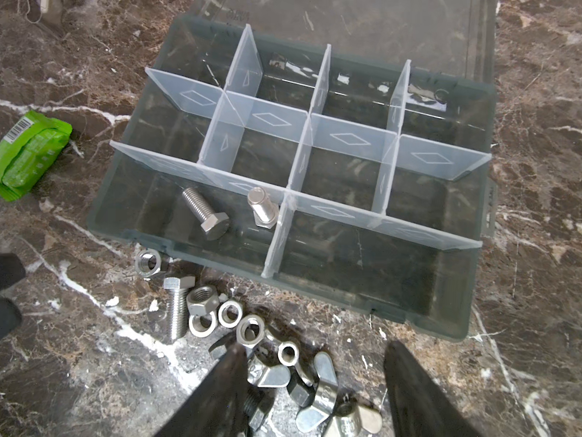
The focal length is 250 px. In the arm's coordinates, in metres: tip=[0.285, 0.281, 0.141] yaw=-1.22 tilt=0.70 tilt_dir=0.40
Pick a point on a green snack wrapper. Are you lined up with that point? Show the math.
Green snack wrapper: at (30, 148)
Where the gripper would land if lowered vertically: (320, 311)
Error right in the image ≈ -0.276 m
Error up in the image ≈ 0.144 m
Image right, in the arm's axes = (cos(yaw), sin(yaw)) = (cos(-1.22), sin(-1.22)) = (0.344, -0.939)
Image up, in the arm's axes = (-sin(yaw), cos(yaw)) = (0.939, 0.344)
Move = error right × image right + error up × image up = -0.276 × (0.344, -0.939) + 0.144 × (0.939, 0.344) = (0.040, 0.309) m
Target = tip + move = (0.285, 0.281) + (0.040, 0.309) = (0.325, 0.590) m
Length of the move = √(0.040² + 0.309²) = 0.312 m
Lined up (within 0.02 m)? 0.312 ≥ 0.02, so no
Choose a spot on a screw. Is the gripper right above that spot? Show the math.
Screw: at (214, 220)
Where the gripper would land if lowered vertically: (320, 311)
Error right in the image ≈ -0.091 m
Error up in the image ≈ 0.073 m
Image right, in the arm's axes = (cos(yaw), sin(yaw)) = (cos(-1.22), sin(-1.22)) = (0.344, -0.939)
Image up, in the arm's axes = (-sin(yaw), cos(yaw)) = (0.939, 0.344)
Move = error right × image right + error up × image up = -0.091 × (0.344, -0.939) + 0.073 × (0.939, 0.344) = (0.037, 0.111) m
Target = tip + move = (0.285, 0.281) + (0.037, 0.111) = (0.322, 0.392) m
Length of the move = √(0.037² + 0.111²) = 0.117 m
Lined up (within 0.02 m)? 0.117 ≥ 0.02, so no
